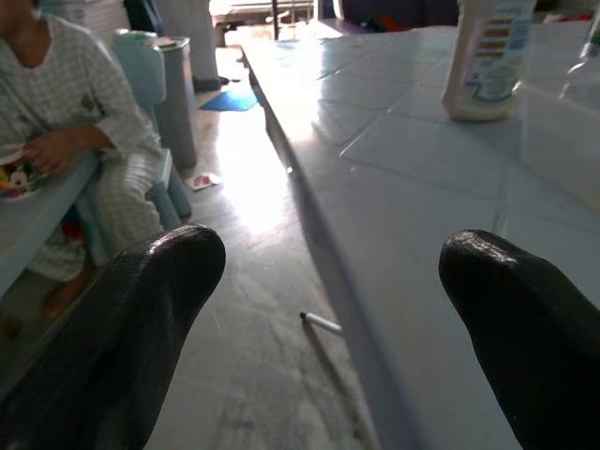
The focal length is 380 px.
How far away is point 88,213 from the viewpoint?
3.316 ft

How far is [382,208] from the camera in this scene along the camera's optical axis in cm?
21.2

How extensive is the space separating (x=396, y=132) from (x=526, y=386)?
0.857ft

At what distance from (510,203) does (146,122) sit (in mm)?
1085

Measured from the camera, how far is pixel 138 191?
91.4 centimetres

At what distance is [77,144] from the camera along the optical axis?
86.1 cm

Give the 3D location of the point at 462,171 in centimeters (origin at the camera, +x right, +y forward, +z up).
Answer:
(10.5, 24.9, 3.5)

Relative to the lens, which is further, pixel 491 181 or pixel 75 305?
pixel 491 181

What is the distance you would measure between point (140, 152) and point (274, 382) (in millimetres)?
701

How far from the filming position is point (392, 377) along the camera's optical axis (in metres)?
0.13

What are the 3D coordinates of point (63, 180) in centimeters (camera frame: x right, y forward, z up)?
(-52.7, 83.9, 9.8)

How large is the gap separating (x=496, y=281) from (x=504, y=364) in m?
0.02

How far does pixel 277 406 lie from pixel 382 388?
32.09 inches

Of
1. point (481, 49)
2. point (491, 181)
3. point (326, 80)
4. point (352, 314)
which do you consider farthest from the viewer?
point (326, 80)

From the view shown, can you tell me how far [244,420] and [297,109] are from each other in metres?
0.73

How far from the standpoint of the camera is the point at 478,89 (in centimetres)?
30.5

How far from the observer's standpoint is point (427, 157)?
0.27 m

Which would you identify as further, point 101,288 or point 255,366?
point 255,366

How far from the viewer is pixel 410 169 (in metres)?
0.25

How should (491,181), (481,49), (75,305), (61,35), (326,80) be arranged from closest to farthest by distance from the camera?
1. (75,305)
2. (491,181)
3. (481,49)
4. (326,80)
5. (61,35)

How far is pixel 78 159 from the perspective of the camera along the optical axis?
2.982 ft

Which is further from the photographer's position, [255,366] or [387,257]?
[255,366]

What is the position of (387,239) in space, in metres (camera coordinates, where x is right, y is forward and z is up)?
(0.042, 0.188, -0.007)
